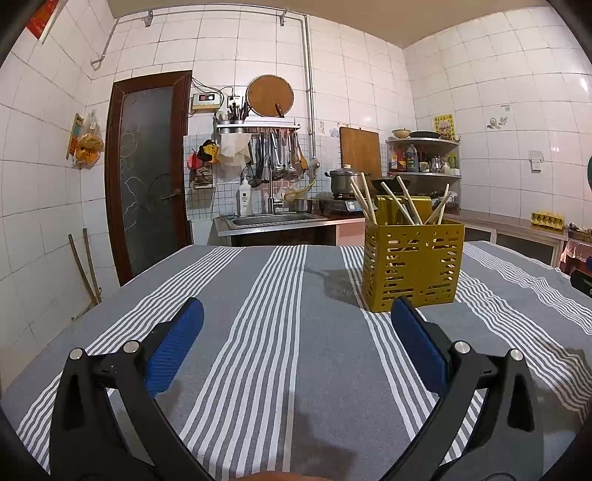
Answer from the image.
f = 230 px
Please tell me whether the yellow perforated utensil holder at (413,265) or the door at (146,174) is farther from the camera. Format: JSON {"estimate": "door"}
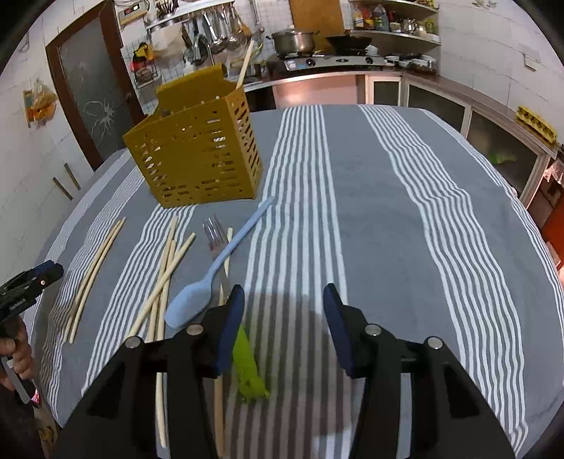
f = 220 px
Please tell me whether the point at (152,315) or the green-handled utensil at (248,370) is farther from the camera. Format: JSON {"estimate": "point at (152,315)"}
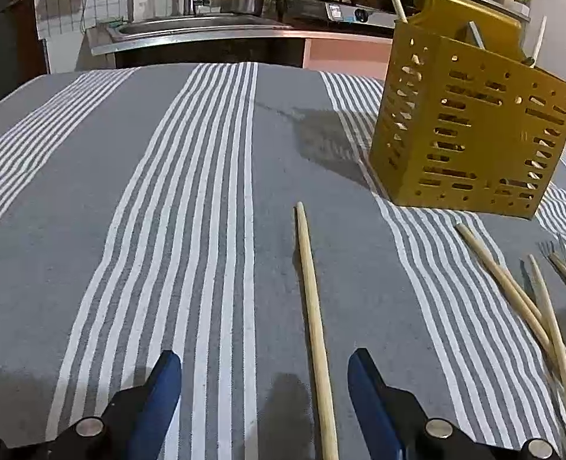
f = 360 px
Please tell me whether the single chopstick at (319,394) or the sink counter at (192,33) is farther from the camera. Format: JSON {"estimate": "sink counter"}
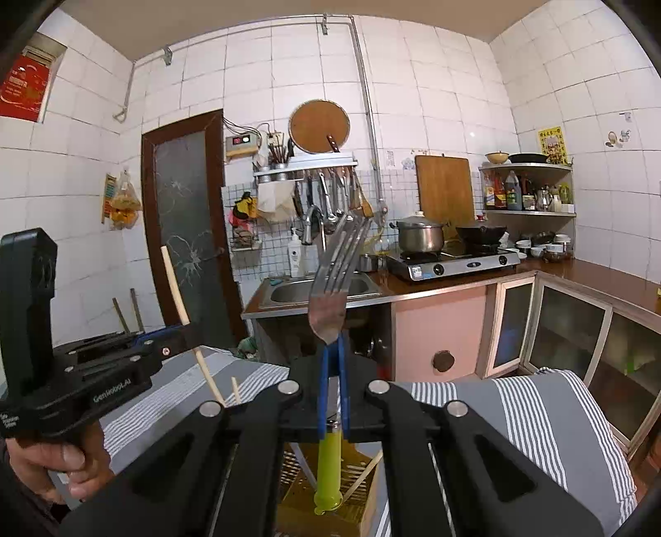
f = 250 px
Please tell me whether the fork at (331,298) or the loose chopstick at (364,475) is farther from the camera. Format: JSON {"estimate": "loose chopstick"}
